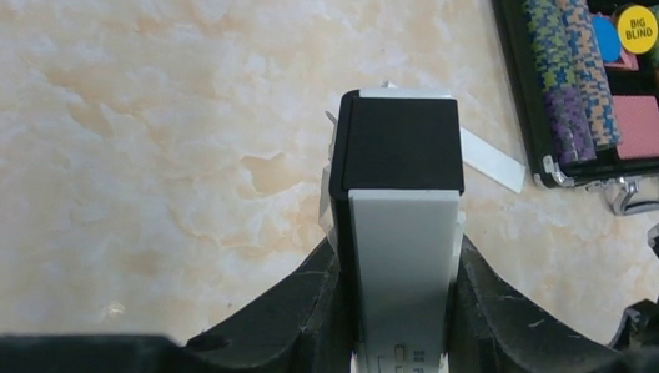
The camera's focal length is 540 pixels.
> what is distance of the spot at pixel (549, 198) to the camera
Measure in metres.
The spot at pixel (549, 198) is at a depth of 0.478 metres.
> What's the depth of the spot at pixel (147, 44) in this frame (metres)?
The picture puts the spot at pixel (147, 44) at a depth of 0.364 metres.
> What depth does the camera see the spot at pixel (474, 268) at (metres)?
From the lens, the spot at pixel (474, 268) is about 0.109 metres away.
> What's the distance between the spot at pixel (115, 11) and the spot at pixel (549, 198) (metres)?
Taking depth into account, the spot at pixel (115, 11) and the spot at pixel (549, 198) are 0.380 metres apart.
